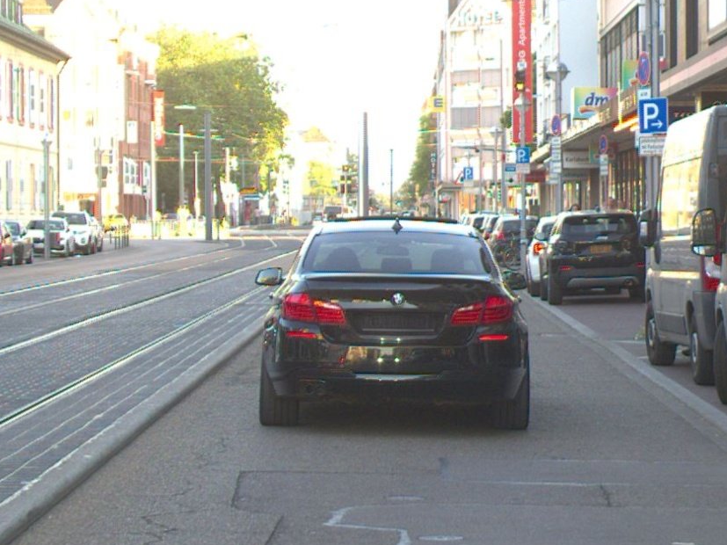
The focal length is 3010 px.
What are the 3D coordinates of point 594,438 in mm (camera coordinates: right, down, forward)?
(1619, 1152, 21073)

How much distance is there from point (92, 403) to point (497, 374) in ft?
14.7

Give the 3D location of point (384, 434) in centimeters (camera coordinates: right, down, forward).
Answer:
(15, 113, 2116)

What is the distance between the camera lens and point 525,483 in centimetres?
1749

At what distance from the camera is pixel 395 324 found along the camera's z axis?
19.8 metres

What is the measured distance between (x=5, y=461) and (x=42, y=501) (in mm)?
2655

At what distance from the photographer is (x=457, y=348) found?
19.8 metres

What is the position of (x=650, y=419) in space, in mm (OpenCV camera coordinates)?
(2203, 1125, 23067)

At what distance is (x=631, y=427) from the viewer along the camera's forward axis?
72.1ft

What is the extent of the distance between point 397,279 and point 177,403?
3531mm

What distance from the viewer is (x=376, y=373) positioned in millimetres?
19753

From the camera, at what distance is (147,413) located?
21927 mm

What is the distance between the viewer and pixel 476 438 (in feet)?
68.4

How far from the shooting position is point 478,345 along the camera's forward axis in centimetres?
1992

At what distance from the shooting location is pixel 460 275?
65.4 feet
